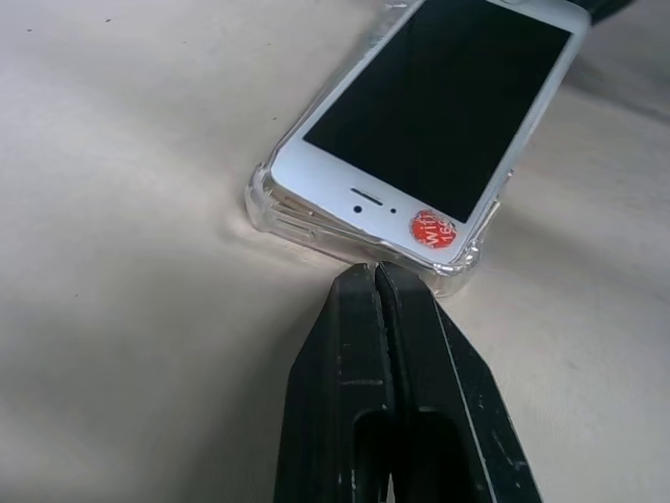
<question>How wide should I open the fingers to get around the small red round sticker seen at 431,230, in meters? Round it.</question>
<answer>Approx. 0.01 meters.</answer>
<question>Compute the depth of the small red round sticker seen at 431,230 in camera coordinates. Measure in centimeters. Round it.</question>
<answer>Approx. 10 centimeters.</answer>
